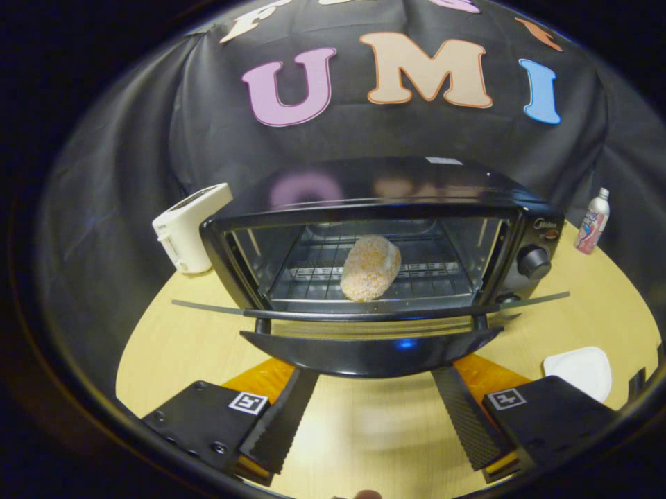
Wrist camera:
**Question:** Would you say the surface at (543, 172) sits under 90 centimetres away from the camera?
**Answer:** Yes

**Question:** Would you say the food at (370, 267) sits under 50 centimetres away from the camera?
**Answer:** Yes

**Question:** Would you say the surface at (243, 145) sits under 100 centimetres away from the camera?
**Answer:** Yes

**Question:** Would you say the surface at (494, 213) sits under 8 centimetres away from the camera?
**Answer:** No

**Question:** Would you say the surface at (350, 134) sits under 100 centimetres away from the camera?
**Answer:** Yes

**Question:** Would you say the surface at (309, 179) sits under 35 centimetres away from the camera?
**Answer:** Yes

